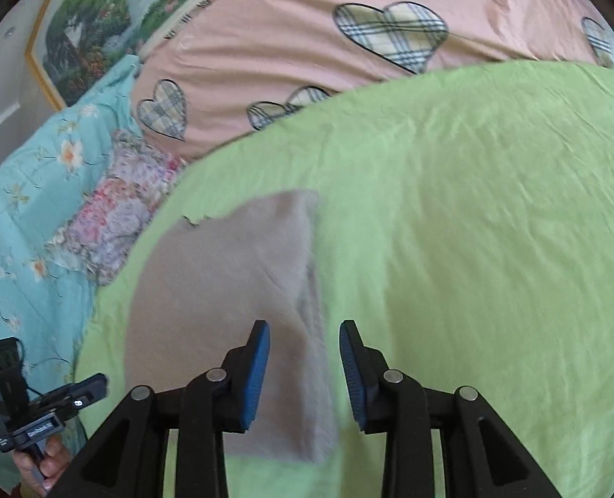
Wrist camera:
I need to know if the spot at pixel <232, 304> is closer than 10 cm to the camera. no
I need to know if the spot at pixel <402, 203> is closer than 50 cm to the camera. yes
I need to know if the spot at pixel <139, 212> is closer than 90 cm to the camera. yes
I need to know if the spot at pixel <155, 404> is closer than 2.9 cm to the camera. no
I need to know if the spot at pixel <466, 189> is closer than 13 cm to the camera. no
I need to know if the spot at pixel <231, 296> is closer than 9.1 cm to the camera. no
